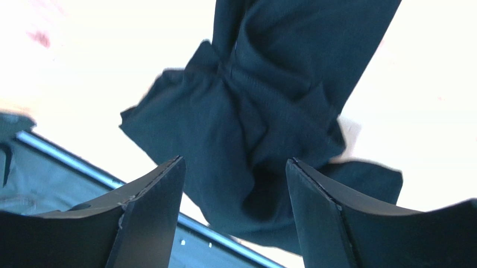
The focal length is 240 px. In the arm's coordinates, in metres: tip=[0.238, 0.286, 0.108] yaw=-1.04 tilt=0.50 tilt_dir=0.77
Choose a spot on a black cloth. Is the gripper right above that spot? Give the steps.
Black cloth: at (239, 112)
Spot straight below the gripper: (247, 117)
Offset right in the picture ≈ -0.006 m
Offset up in the picture ≈ 0.005 m
Picture right, in the arm's axes = (cos(yaw), sin(yaw)) = (cos(-1.04), sin(-1.04)) = (0.506, -0.862)
Picture up, in the arm's axes = (-sin(yaw), cos(yaw)) = (0.862, 0.506)
Move = offset right × picture right + offset up × picture up = -0.006 × (0.506, -0.862) + 0.005 × (0.862, 0.506) = (0.001, 0.008) m
Target = tip + move = (0.238, 0.286) + (0.001, 0.008) = (0.239, 0.294) m
Length of the move = √(0.001² + 0.008²) = 0.008 m
Lined up (within 0.02 m)? 0.008 < 0.02, so yes
